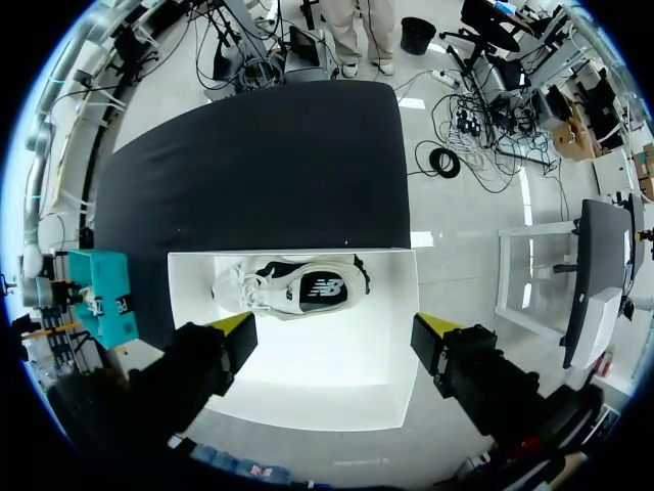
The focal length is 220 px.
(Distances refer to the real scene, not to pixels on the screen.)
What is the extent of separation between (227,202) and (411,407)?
5.166 ft

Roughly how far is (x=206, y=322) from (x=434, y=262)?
44.63 inches

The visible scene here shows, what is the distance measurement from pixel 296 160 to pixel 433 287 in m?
1.059

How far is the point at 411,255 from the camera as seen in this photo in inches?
10.11

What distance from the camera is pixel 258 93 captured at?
16.54 inches

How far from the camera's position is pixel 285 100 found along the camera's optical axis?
16.29 inches

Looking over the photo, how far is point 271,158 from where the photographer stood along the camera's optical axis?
16.20 inches

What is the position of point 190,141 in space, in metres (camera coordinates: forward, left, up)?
(0.430, 0.378, 0.254)

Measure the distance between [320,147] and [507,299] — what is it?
57.64 inches

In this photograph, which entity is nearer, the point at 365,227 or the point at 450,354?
the point at 450,354

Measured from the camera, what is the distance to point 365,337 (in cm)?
38.6

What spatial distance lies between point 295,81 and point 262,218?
3.271 ft

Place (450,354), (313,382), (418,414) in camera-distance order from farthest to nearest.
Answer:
(418,414)
(313,382)
(450,354)

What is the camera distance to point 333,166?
0.402m

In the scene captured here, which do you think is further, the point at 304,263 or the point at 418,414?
the point at 418,414

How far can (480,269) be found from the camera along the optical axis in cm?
110.5

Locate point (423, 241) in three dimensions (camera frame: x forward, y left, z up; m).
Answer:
(1.137, -0.499, -0.019)

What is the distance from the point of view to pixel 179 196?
42.7 centimetres

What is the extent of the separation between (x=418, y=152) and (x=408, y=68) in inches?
29.86

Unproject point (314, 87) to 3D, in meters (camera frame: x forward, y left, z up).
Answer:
(0.410, 0.047, 0.352)

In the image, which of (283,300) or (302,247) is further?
(302,247)

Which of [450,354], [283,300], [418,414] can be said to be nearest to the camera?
[450,354]

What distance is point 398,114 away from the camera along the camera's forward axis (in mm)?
396
